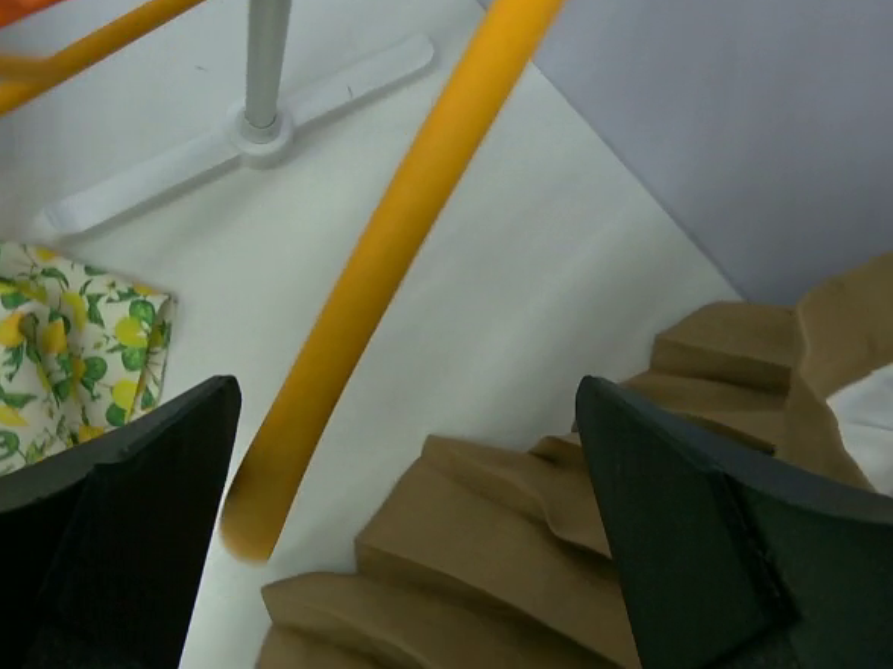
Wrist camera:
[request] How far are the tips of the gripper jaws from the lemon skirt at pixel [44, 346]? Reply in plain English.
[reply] The distance from the fingertips to the lemon skirt at pixel [44, 346] is 36.1cm.
